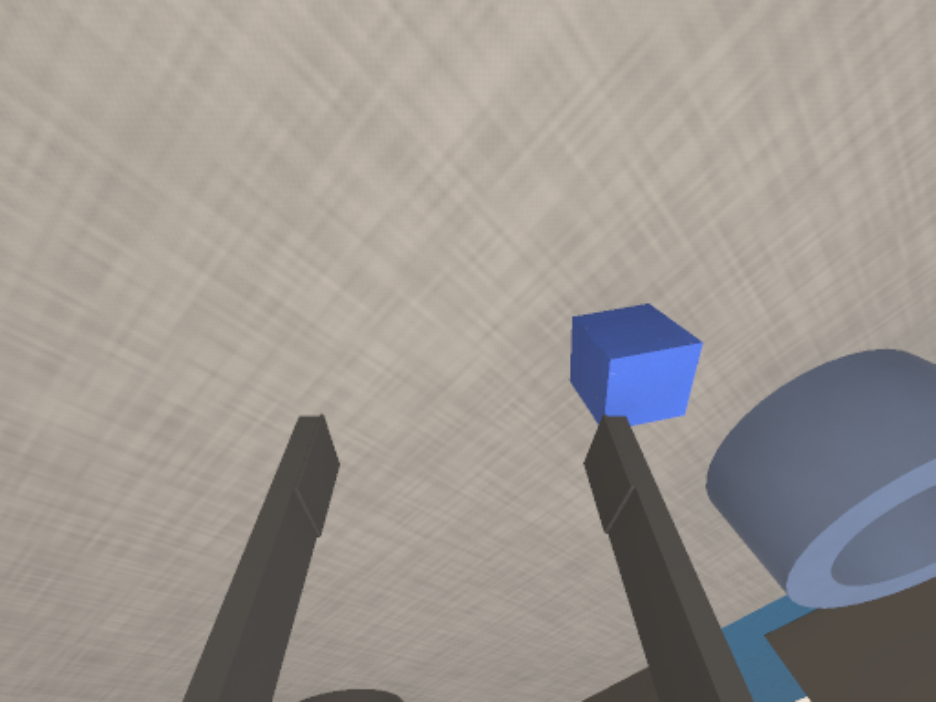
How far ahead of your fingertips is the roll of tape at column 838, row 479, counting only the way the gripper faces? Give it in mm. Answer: 6 millimetres.
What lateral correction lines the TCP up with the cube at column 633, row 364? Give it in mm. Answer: Right: 49 millimetres.
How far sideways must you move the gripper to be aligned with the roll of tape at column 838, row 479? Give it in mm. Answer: Right: 134 millimetres.
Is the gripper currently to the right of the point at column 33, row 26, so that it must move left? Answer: Yes.
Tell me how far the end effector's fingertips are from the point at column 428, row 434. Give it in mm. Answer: 46 millimetres.
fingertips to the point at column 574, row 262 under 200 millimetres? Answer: Yes.
